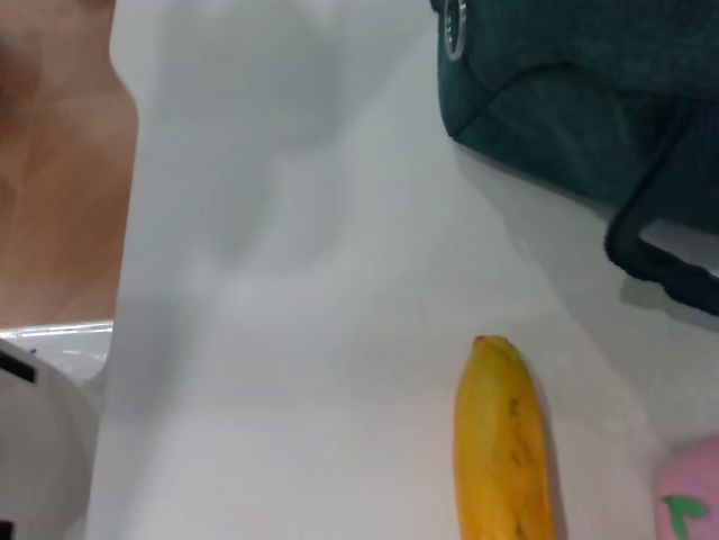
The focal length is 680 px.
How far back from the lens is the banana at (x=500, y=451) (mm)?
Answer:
approx. 244 mm
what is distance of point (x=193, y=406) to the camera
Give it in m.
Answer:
approx. 0.298 m
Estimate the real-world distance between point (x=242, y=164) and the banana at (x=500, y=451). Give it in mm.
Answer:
approx. 188 mm
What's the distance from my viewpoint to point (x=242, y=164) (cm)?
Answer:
approx. 34.1 cm
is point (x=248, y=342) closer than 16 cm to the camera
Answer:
no
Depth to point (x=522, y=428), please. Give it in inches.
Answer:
approx. 9.8 in
